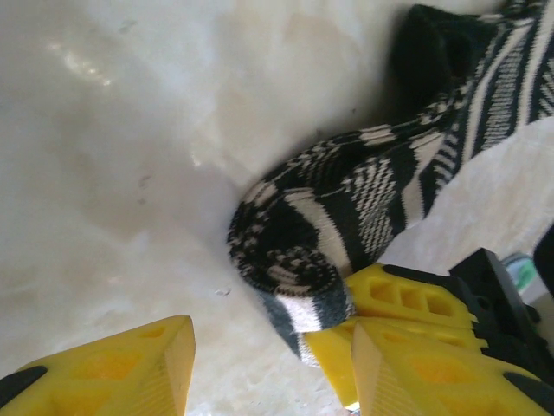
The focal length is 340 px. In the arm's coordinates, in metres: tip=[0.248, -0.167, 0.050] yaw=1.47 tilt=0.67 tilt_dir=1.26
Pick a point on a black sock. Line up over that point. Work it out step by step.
Black sock: at (303, 243)
Where the gripper would land: (208, 261)
Gap right in the picture ~ 0.031 m
Gap up in the picture ~ 0.004 m
Picture right, in the arm's axes = (cos(yaw), sin(yaw)) = (cos(1.47), sin(1.47)) = (0.101, 0.995)
Picture up, in the arm's axes = (-sin(yaw), cos(yaw)) = (-0.995, 0.101)
Move = gap right * picture right + gap up * picture up = 0.031 * (0.101, 0.995) + 0.004 * (-0.995, 0.101) = (-0.001, 0.031) m
New position = tip + move = (0.248, -0.167) + (-0.001, 0.031) = (0.247, -0.136) m
Distance to move = sqrt((-0.001)**2 + 0.031**2) = 0.031 m
Already lined up (within 0.02 m)? 0.031 >= 0.02, so no
